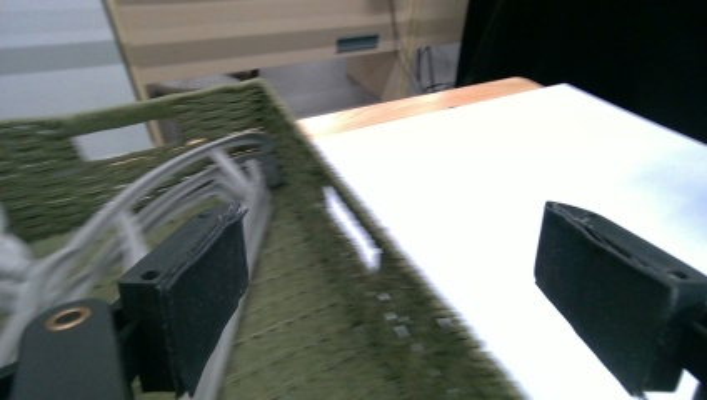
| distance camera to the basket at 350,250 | 25.3 cm |
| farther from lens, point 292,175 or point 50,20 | Point 50,20 |
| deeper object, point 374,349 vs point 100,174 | Point 100,174 |
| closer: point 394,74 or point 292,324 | Point 292,324 |
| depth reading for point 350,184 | 42.2 cm |
